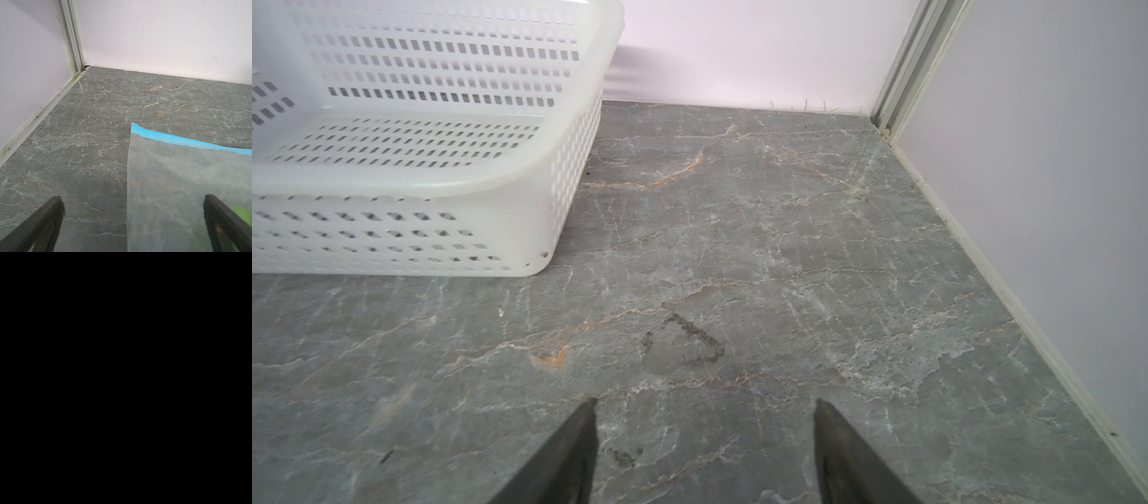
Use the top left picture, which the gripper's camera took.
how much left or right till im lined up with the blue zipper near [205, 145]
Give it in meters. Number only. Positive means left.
-0.127
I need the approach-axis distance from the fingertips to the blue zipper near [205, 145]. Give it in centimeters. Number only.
13.3
